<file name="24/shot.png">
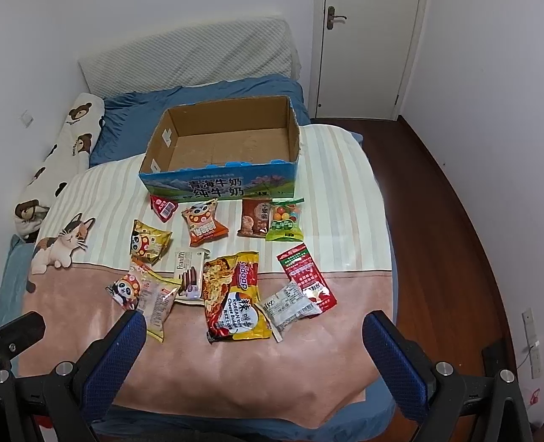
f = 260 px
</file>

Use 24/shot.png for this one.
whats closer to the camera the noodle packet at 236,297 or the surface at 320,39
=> noodle packet at 236,297
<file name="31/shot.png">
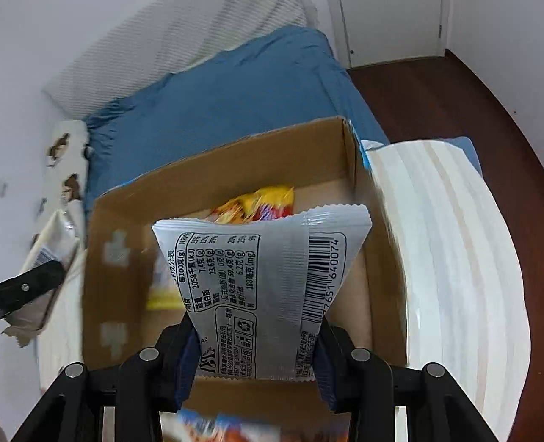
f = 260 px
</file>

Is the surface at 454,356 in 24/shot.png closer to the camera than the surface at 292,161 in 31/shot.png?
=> no
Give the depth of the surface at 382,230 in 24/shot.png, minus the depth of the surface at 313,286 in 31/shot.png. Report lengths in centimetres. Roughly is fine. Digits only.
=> 48
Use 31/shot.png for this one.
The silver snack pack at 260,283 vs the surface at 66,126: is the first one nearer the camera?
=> yes
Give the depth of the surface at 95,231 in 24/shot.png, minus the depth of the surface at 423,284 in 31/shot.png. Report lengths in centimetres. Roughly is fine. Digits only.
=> 33
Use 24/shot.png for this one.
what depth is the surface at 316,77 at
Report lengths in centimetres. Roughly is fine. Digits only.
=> 182
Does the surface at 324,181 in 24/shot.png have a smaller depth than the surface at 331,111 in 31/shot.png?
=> yes
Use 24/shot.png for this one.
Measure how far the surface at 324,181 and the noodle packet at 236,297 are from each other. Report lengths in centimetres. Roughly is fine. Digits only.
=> 35
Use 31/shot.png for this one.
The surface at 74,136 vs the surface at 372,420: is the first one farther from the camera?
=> yes
